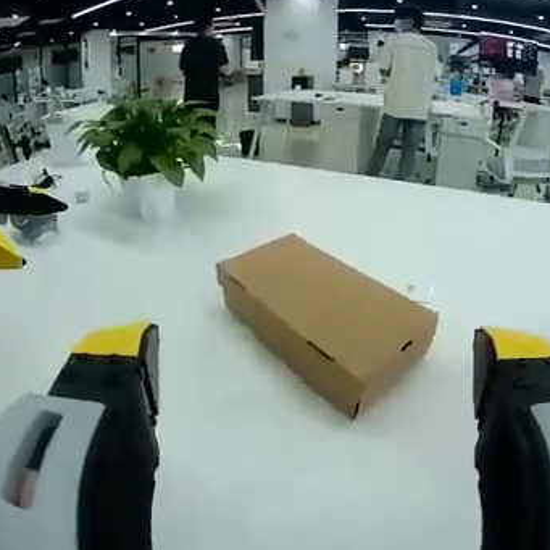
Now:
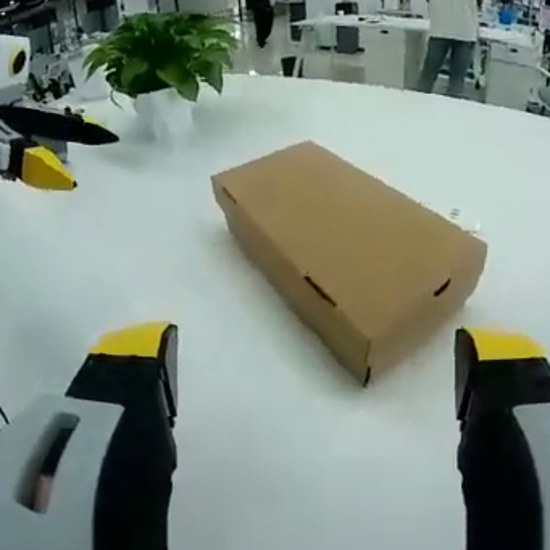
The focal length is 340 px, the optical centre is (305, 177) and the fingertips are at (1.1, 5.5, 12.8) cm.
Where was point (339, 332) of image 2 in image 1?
[332, 381]
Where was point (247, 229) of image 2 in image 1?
[252, 309]
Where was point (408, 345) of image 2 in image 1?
[384, 387]
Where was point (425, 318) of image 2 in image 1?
[395, 367]
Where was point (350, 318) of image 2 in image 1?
[345, 367]
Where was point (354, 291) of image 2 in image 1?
[345, 348]
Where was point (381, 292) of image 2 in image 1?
[365, 348]
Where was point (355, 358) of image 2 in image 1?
[345, 399]
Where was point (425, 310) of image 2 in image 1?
[395, 361]
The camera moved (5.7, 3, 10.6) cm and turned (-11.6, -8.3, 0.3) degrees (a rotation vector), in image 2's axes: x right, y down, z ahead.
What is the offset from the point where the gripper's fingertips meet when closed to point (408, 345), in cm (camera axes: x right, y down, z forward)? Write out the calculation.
Match in image 1: (384, 387)
Lens distortion: too large to triangulate
Depth by eye ≈ 27.3 cm
Right of the camera ≈ 9.4 cm
Down from the camera ≈ 15.3 cm
Offset = (right, down, depth) - fingertips = (9.4, 15.3, 27.3) - (1.1, 5.5, 12.8) = (8.3, 9.8, 14.5) cm
Between the fingers? no
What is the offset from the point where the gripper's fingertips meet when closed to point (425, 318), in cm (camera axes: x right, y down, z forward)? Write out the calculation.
Match in image 1: (395, 367)
Lens distortion: too large to triangulate
Depth by eye ≈ 26.0 cm
Right of the camera ≈ 10.1 cm
Down from the camera ≈ 12.0 cm
Offset = (right, down, depth) - fingertips = (10.1, 12.0, 26.0) - (1.1, 5.5, 12.8) = (9.0, 6.5, 13.2) cm
Between the fingers? no
